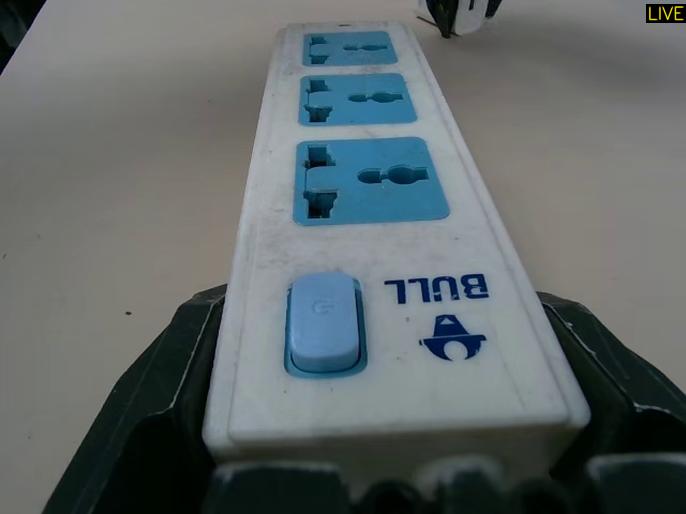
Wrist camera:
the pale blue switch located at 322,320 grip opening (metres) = 0.01
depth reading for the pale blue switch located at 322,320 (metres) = 0.07
